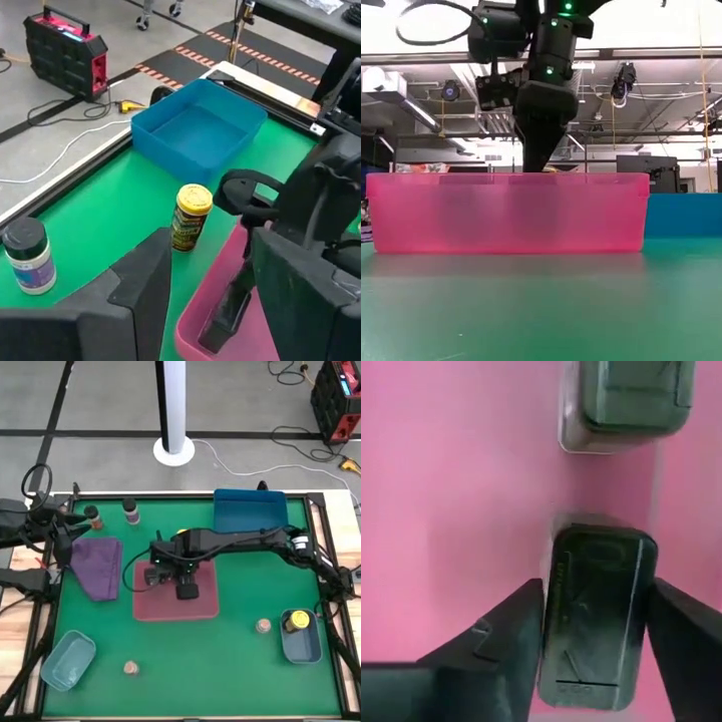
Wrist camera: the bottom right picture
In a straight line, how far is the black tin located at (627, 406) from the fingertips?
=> It measures 5.8 cm.
